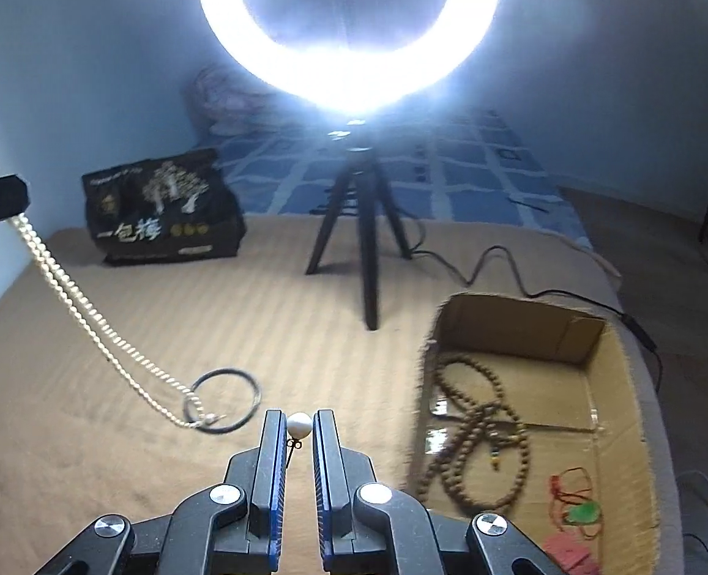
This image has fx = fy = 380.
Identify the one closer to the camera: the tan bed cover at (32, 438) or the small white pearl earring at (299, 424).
The small white pearl earring, by the look of it.
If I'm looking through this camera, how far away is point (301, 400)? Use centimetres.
Close to 31.2 centimetres.
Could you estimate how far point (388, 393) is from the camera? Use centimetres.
Estimated at 31.7 centimetres.
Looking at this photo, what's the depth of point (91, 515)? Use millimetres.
210 millimetres.
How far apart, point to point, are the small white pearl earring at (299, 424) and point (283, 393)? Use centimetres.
About 21.6 centimetres apart.
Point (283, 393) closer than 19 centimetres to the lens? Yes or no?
no
